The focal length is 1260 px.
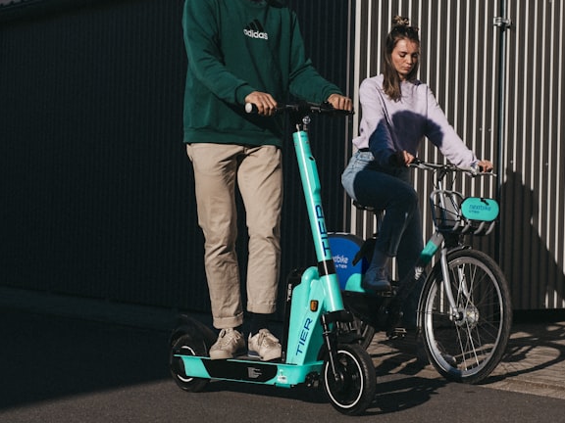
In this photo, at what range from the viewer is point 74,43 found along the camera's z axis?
12.6 metres

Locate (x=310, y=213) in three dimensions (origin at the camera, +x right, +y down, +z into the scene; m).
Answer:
(0.12, 0.01, 5.51)

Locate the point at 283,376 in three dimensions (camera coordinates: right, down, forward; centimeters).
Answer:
(1, 72, 548)

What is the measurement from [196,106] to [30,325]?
447 centimetres

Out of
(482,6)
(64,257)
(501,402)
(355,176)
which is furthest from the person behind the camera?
(64,257)

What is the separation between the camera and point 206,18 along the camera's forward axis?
18.8 ft

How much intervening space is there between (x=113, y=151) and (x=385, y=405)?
674 centimetres

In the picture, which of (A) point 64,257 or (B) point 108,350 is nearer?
(B) point 108,350

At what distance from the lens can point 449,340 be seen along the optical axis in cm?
631

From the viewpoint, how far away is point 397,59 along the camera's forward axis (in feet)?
22.7

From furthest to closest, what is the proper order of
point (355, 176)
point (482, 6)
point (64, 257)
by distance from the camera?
point (64, 257)
point (482, 6)
point (355, 176)

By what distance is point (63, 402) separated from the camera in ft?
19.3

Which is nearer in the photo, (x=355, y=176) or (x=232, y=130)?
(x=232, y=130)

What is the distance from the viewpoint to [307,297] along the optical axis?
18.0 ft

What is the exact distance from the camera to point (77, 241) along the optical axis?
493 inches

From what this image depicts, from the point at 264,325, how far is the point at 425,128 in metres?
1.86

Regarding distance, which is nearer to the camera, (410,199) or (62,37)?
(410,199)

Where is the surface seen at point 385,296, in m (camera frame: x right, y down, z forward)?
(0.53, 0.44, 6.46)

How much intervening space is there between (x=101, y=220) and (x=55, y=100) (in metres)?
1.56

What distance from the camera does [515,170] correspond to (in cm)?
950

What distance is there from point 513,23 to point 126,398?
4.91 meters

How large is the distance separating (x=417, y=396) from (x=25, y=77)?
8.62 meters

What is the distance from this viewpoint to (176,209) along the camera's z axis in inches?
434
